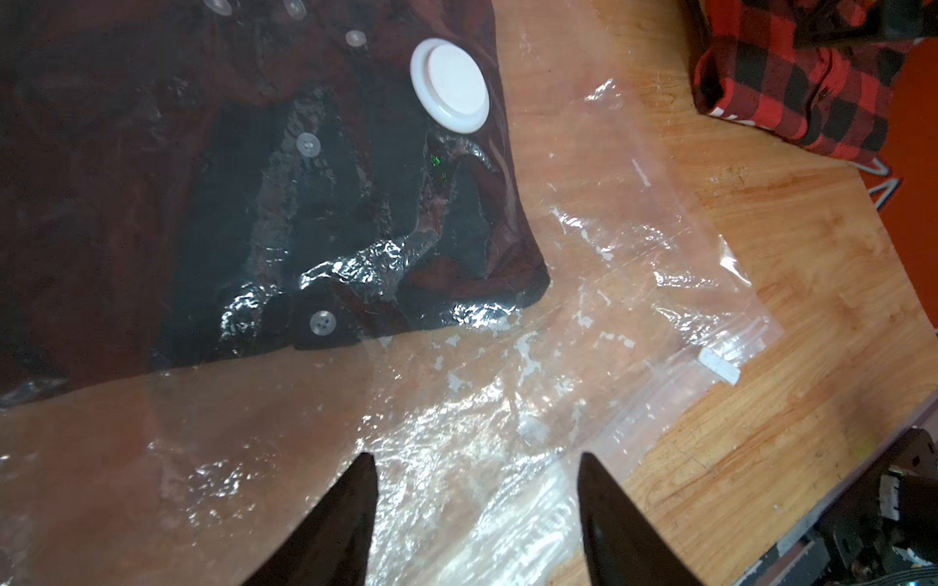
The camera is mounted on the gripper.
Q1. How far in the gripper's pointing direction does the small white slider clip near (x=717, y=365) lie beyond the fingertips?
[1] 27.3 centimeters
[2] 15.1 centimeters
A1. 2

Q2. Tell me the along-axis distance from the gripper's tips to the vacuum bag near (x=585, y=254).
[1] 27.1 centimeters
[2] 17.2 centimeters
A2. 2

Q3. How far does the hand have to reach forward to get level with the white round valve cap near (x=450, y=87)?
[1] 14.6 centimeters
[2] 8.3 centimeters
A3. 1

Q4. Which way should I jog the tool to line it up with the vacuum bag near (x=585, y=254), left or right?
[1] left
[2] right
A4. 2

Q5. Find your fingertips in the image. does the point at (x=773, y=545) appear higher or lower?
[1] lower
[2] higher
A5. 1

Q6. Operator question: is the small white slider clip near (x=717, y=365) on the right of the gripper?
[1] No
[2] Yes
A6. 2

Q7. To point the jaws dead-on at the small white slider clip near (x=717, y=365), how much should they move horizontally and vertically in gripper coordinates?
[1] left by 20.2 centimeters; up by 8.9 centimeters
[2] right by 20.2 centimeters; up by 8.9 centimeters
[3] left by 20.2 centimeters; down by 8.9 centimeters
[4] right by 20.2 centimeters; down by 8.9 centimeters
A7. 4

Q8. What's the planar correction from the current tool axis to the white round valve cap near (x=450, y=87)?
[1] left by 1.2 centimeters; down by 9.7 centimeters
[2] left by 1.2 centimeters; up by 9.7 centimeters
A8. 2

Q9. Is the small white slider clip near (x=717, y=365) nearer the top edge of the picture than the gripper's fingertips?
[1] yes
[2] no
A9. 1

